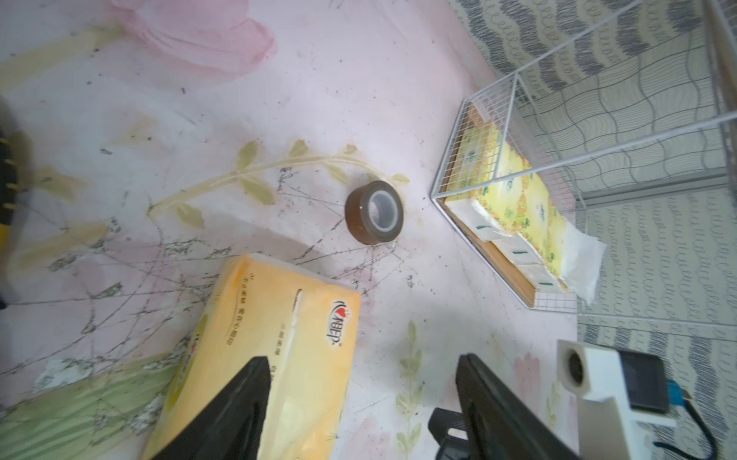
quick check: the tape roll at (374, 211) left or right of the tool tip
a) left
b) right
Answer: b
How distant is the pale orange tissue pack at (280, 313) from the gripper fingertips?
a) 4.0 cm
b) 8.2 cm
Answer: b
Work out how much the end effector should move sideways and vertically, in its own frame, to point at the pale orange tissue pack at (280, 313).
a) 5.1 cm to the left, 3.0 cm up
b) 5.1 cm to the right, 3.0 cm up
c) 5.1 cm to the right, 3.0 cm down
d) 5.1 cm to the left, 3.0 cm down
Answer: d
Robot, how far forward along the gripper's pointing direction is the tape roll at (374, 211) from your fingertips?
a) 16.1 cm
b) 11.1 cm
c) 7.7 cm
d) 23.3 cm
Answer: a
